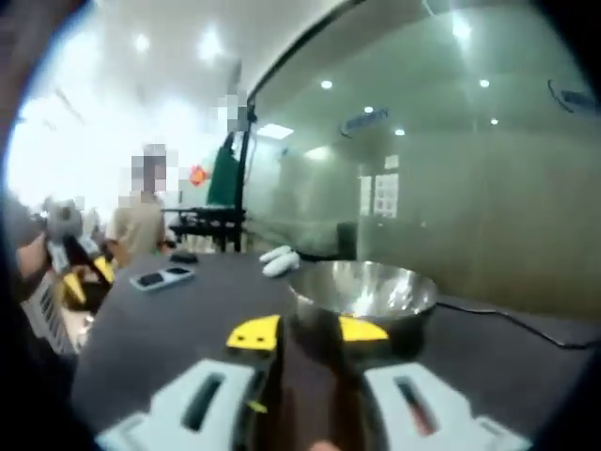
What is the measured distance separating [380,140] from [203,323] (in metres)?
0.683

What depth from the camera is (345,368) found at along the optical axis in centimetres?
6.3

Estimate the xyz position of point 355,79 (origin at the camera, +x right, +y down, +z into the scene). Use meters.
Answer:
(0.192, -0.617, 0.640)

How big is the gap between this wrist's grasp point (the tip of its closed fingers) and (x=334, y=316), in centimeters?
4.6

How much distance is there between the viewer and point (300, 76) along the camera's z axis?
1027 millimetres

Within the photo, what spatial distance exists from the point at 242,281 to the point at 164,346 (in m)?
0.282

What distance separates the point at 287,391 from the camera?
0.145m

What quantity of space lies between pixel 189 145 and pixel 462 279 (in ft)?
10.662

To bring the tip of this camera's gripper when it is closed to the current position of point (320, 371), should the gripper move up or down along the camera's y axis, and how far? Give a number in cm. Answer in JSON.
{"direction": "down", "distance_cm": 10.8}

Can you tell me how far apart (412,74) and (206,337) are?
2.729ft

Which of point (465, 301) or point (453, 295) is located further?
point (453, 295)

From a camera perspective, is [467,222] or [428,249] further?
[428,249]

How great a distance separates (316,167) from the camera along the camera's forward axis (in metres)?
0.881

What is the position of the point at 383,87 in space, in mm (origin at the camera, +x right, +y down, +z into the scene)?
(264, -496, 540)

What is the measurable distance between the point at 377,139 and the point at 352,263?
0.469m

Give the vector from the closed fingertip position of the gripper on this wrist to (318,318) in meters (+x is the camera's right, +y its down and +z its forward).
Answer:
(-0.002, 0.033, 0.051)

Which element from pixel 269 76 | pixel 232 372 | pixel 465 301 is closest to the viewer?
pixel 232 372

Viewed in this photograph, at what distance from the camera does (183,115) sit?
2.222m

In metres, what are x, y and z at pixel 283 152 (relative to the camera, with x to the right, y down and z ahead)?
(-0.162, -0.460, 1.153)

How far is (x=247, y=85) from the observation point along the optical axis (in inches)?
78.34

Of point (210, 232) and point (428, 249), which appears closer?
point (428, 249)

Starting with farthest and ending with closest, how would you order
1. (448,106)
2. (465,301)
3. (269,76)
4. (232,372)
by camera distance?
(269,76) > (448,106) > (465,301) > (232,372)

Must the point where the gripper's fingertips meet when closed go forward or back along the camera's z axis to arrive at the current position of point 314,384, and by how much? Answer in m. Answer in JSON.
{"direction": "forward", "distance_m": 0.030}

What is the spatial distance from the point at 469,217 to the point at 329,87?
829 mm

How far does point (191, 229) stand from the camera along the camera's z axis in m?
1.577

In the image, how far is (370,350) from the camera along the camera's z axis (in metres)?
0.068

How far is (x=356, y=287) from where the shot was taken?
0.308 meters
